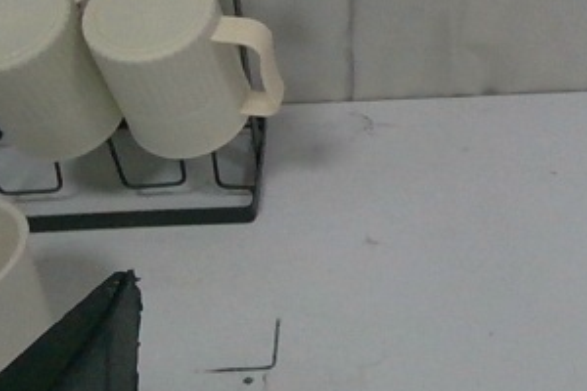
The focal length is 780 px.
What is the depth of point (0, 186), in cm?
55.2
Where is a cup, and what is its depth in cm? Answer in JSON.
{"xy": [163, 43], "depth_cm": 41.7}
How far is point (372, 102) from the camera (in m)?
0.651
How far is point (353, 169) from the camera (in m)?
0.571
